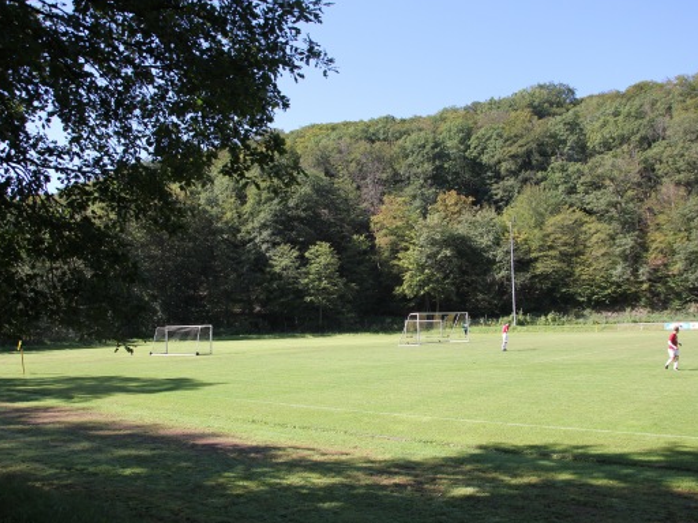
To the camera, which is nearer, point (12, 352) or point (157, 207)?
point (157, 207)

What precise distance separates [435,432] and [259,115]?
7093mm

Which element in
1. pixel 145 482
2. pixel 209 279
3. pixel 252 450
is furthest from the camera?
pixel 209 279

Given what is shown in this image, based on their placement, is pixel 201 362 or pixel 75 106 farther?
pixel 201 362

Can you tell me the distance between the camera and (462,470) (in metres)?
8.64

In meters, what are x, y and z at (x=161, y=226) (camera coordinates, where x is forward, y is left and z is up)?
(8.22, 2.48, 0.46)

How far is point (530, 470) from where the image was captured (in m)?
8.61

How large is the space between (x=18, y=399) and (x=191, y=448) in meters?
9.89

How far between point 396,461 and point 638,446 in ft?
13.8

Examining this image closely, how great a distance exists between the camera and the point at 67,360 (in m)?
35.4

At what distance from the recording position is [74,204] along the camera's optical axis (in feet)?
24.6

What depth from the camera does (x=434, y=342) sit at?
4611 cm

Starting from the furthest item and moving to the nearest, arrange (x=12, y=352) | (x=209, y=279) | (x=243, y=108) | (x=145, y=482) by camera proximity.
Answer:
(x=209, y=279), (x=12, y=352), (x=145, y=482), (x=243, y=108)

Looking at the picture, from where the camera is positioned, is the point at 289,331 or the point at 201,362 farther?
the point at 289,331

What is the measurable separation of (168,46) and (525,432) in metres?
9.01

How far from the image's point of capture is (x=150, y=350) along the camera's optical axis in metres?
42.2

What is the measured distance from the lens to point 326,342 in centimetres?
5125

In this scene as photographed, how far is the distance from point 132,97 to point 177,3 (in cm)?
149

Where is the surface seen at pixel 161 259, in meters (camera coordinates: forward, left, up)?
(69.73, 21.08, 0.22)

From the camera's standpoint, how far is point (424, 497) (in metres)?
7.26

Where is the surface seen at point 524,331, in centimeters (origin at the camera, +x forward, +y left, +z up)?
(6135, -1776, -712)

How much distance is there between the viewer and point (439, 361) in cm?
2815

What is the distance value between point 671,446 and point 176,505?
789cm
